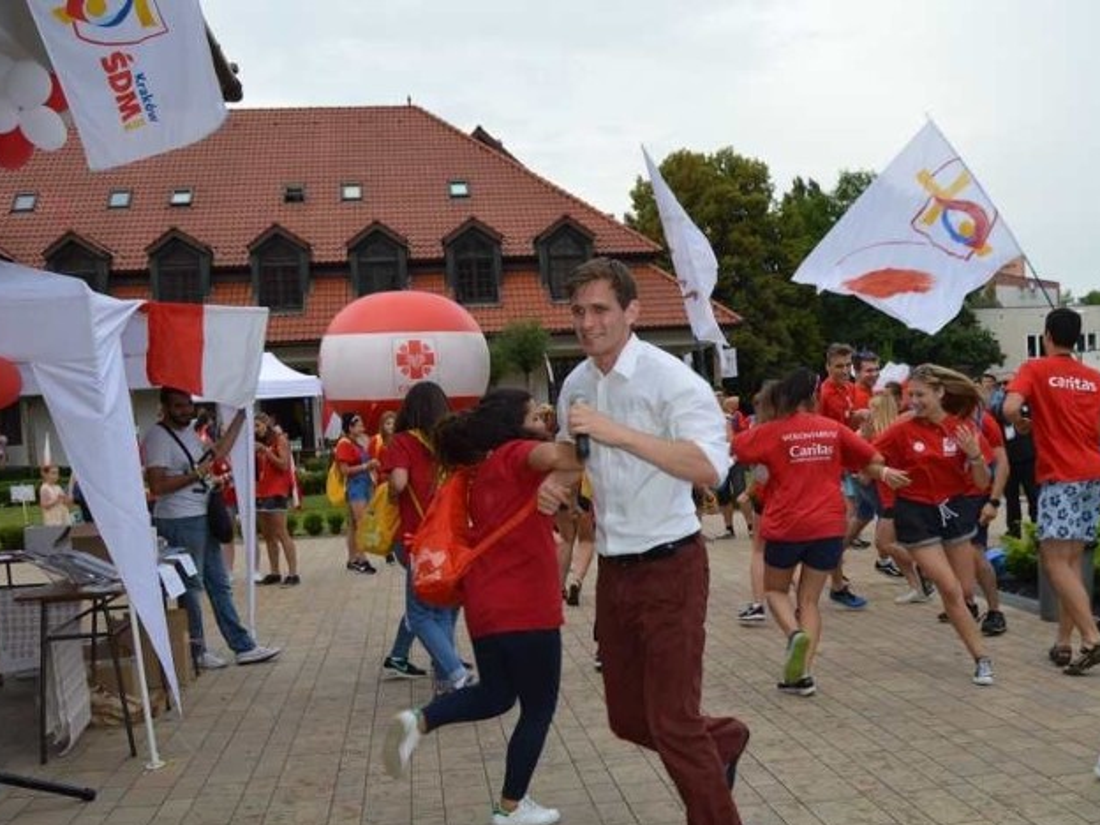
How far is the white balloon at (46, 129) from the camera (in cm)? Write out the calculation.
Edges: (19, 129), (67, 129)
Real size ≈ 24.6 cm
Size in the image = 67 - 19 = 48 px
Focal length ≈ 1300 px
Depth = focal length · real size / size in the image = 1300 · 24.6 / 48 = 666.3 cm
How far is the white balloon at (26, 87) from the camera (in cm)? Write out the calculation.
Edges: (28, 60), (28, 109)
Real size ≈ 24.5 cm
Size in the image = 109 - 60 = 49 px
Depth = focal length · real size / size in the image = 1300 · 24.5 / 49 = 650.0 cm
